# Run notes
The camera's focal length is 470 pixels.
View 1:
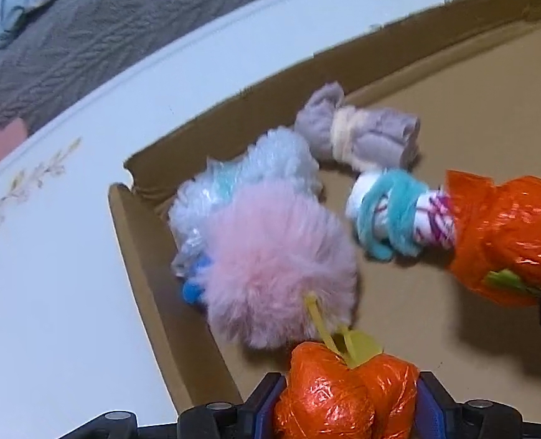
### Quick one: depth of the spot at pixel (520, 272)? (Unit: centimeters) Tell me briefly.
Approximately 10.9 cm.

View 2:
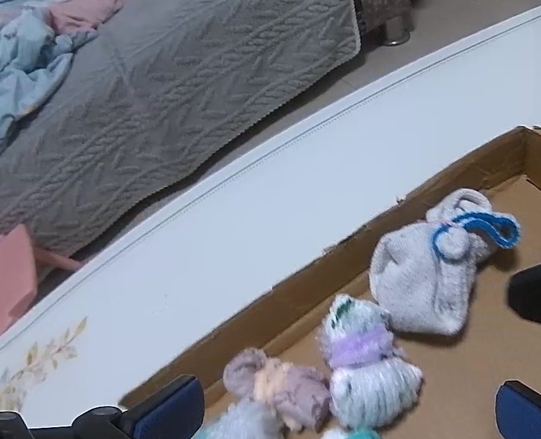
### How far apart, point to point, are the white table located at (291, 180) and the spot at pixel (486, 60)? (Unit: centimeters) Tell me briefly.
22.5 cm or so.

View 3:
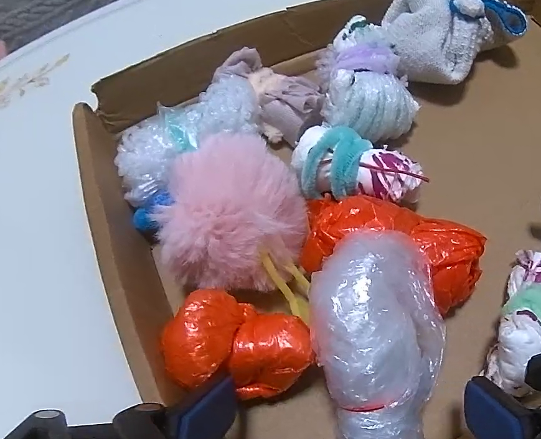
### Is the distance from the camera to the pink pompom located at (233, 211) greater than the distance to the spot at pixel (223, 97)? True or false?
false

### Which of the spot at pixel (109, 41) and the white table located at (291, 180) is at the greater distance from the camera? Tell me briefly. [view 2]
the spot at pixel (109, 41)

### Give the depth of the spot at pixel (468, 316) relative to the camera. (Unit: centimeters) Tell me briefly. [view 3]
Somewhere near 18.3 cm.

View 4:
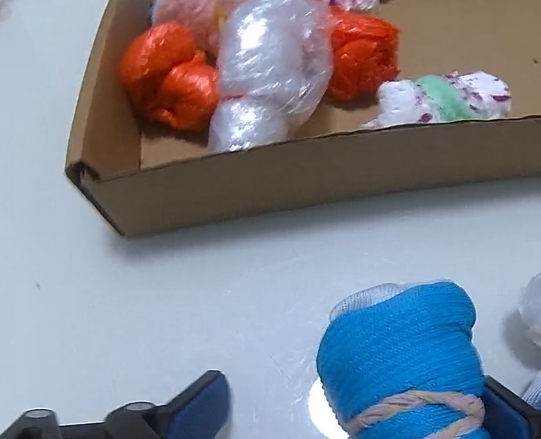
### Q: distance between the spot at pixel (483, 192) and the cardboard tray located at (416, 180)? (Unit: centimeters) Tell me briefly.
The distance is about 3.3 cm.

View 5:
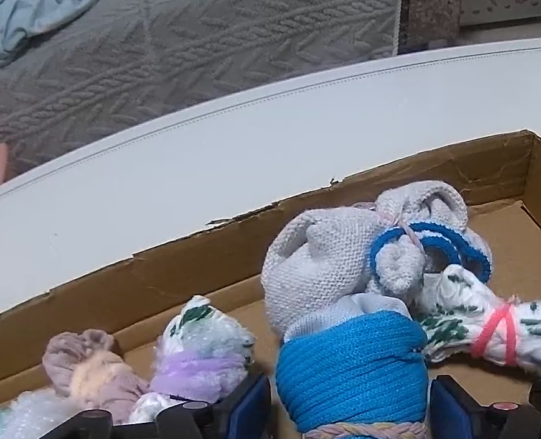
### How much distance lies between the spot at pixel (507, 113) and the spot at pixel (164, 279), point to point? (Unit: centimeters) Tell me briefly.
Best guess: 24.6 cm.

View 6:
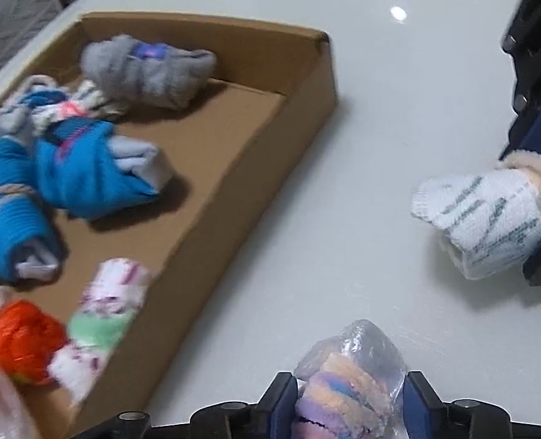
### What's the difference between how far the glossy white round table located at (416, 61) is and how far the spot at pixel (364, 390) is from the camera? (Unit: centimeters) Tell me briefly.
I'd say 12.5 cm.

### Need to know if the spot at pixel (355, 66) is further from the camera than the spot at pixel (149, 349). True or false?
true

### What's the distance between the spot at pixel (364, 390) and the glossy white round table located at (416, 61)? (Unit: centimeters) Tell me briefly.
Roughly 20.8 cm.

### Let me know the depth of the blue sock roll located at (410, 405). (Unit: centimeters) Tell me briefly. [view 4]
I'd say 11.0 cm.

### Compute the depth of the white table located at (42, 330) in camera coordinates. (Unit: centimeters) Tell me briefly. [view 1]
That's 26.2 cm.

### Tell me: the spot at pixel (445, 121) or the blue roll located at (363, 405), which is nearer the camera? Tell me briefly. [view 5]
The blue roll located at (363, 405) is closest.

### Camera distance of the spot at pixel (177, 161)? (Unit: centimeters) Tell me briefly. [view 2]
Approximately 111.5 cm.

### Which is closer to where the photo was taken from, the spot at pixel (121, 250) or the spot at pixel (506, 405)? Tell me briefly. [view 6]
The spot at pixel (506, 405) is nearer the lens.

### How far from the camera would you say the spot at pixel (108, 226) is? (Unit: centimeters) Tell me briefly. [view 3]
The camera is 17.8 cm from the spot at pixel (108, 226).

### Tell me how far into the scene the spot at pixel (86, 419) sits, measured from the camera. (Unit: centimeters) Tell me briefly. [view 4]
16.0 cm from the camera.

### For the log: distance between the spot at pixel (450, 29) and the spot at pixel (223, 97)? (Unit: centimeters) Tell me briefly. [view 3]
Estimated: 13.3 cm.

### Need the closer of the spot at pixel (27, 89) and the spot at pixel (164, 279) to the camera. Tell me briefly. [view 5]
The spot at pixel (164, 279) is the nearer one.

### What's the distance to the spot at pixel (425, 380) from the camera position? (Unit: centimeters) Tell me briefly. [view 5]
About 13.4 cm.

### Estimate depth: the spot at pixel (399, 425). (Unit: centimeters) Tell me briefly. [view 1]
Close to 11.7 cm.

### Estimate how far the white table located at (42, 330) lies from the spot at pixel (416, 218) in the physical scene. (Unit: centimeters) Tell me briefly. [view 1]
Around 23.1 cm.

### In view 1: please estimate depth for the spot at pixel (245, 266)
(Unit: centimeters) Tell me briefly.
Close to 16.6 cm.

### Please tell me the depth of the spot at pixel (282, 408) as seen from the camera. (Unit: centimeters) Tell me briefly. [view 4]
Looks like 15.3 cm.

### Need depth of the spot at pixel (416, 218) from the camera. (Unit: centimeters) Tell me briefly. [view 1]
Around 18.1 cm.

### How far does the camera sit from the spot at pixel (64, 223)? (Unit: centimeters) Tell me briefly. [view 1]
Estimated at 30.6 cm.

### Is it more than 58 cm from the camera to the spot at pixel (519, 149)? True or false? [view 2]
false

